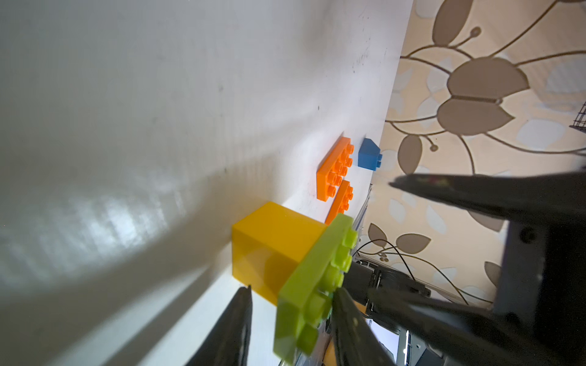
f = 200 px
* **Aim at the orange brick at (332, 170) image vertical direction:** up
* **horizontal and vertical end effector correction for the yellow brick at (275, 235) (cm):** left by 0.8, then up by 2.4
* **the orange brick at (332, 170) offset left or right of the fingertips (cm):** right by 3.7
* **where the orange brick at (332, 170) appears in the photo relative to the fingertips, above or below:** above
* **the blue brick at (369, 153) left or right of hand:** right
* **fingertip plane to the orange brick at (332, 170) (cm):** 11.0
